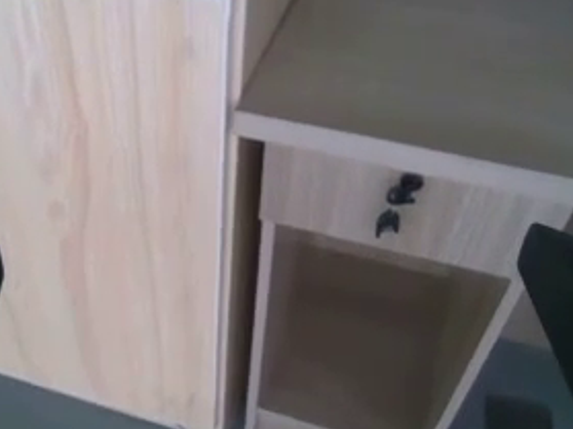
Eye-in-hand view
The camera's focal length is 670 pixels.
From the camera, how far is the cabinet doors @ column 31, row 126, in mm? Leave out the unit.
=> 695
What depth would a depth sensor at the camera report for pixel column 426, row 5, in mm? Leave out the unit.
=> 814
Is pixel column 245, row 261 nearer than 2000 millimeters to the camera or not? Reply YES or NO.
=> YES
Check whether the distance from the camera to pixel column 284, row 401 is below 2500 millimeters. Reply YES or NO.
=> YES
